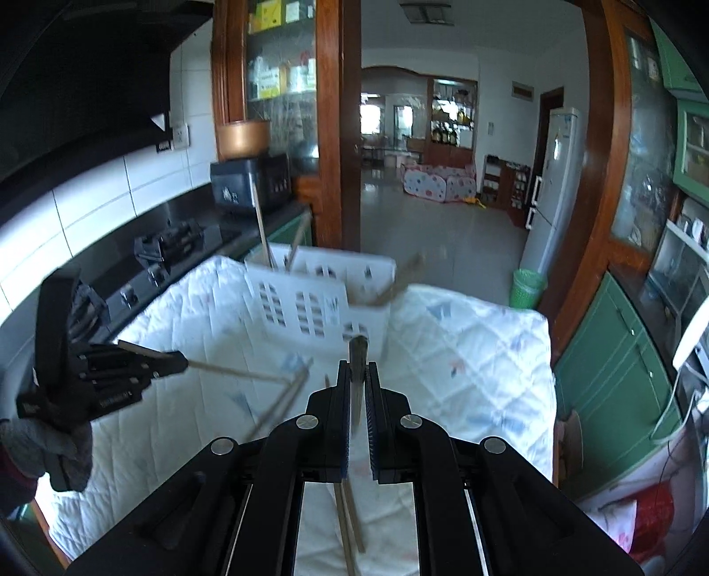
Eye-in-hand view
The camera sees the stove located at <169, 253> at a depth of 72.3cm.
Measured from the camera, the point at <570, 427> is 79.7cm away.
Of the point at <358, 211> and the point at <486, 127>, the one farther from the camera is the point at <486, 127>.
